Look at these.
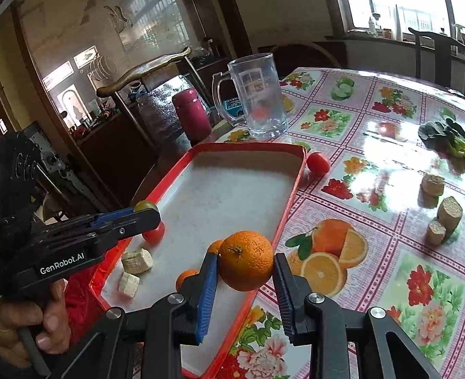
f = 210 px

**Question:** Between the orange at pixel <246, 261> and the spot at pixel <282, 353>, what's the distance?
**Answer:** 10.7 cm

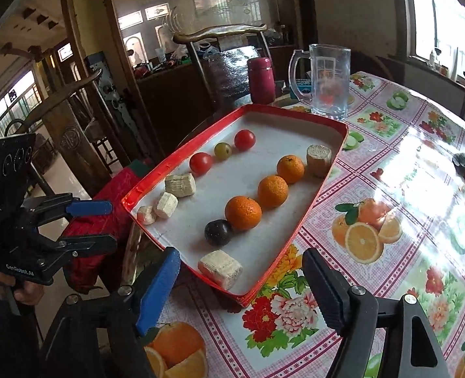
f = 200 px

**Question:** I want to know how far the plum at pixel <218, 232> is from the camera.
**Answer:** 19.2 cm

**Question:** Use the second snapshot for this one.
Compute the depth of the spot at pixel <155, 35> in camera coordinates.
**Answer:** 321.8 cm

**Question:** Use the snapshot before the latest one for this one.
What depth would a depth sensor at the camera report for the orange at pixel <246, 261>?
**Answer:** 10.6 cm

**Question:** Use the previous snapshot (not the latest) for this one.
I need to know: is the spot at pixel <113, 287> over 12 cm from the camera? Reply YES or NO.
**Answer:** YES

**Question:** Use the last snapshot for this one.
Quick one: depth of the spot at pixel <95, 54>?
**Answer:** 71.4 cm

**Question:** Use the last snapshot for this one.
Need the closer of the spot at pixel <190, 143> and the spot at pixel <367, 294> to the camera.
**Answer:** the spot at pixel <367, 294>

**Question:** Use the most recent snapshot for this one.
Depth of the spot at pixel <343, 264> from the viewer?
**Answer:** 15.9 cm

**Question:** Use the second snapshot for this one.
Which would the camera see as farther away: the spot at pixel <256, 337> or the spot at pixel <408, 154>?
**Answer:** the spot at pixel <408, 154>

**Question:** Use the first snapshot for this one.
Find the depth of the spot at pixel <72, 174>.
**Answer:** 92.8 cm

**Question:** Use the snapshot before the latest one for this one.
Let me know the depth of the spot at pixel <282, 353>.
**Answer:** 13.2 cm

